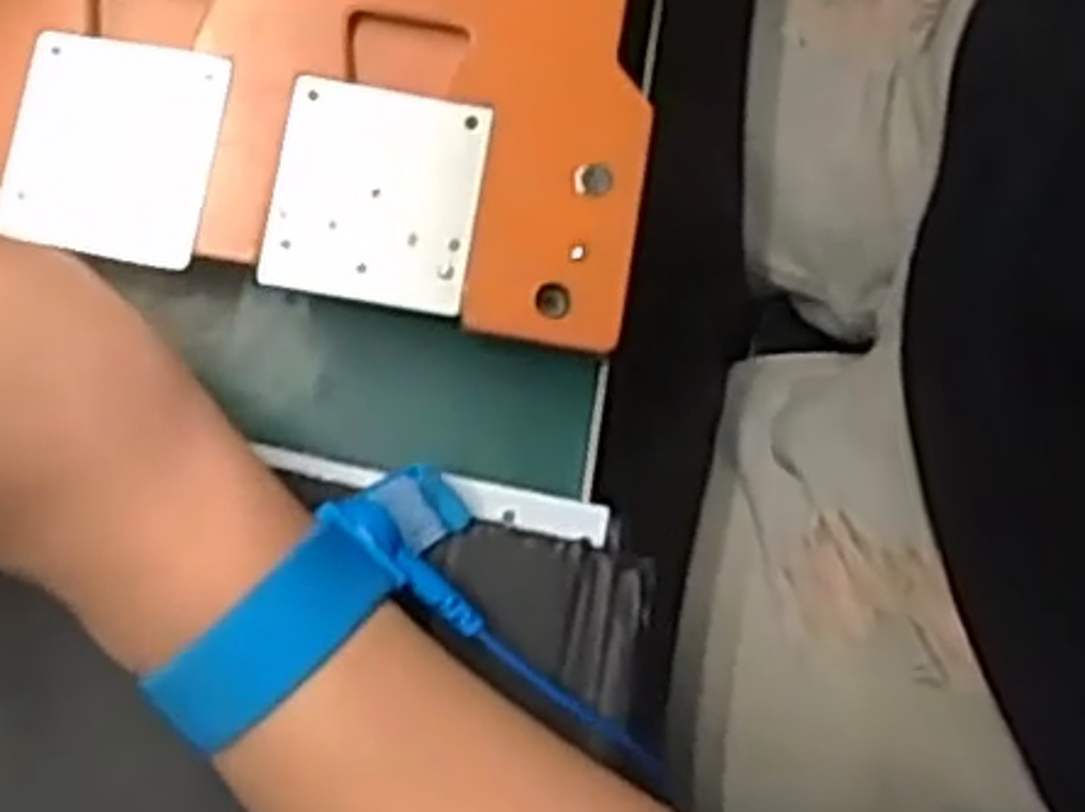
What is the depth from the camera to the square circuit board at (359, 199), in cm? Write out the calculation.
Edges: (391, 89), (353, 303)
Physical size parallel to the image plane: about 4.8 cm
Apparent size = sqrt((391 - 353)^2 + (303 - 89)^2) = 217 px
Focal length: about 1430 px
Depth = focal length * physical size / apparent size = 1430 * 4.8 / 217 = 31.6 cm
